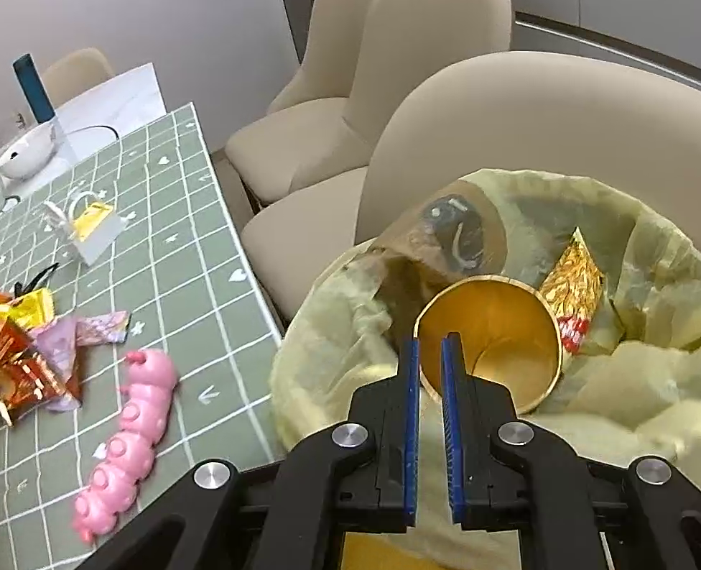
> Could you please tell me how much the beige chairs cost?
Sorry, the photo can't show their price.
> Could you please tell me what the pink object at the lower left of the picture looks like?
A segmented, caterpillar-like toy
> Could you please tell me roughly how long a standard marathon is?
About 42.2 kilometres
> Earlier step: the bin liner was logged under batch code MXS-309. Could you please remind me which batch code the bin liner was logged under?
MXS-309
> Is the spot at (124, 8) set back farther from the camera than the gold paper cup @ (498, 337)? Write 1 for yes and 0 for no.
1
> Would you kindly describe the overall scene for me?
A black two-fingered gripper is held over a bin lined with a pale yellow bag that has some discarded items in it. To the left is a table with a green checked covering, holding colourful wrappers and a pink toy-like object. Beige chairs stand in the background.
